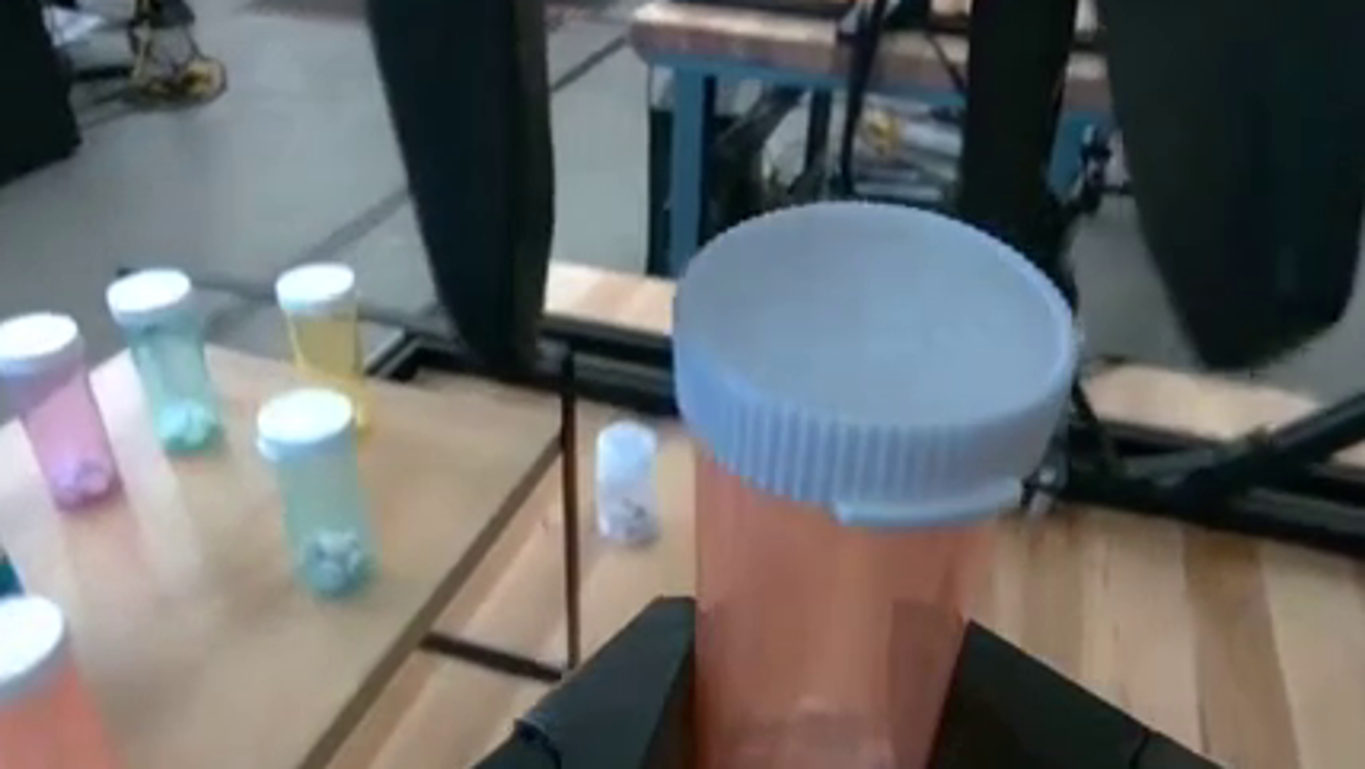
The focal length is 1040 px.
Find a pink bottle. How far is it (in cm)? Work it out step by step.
Pixel: (30, 346)
Edge pixels: (22, 315), (85, 506)
Size in pixels = sqrt((85 - 22)^2 + (506 - 315)^2) = 201 px
Real size: about 6.7 cm
Depth = focal length * real size / size in pixels = 1040 * 6.7 / 201 = 34.7 cm
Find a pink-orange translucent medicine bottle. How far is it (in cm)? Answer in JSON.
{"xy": [1, 668], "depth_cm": 21.7}
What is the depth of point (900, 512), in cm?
6.7
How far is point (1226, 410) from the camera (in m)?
0.71
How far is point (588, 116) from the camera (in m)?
3.60
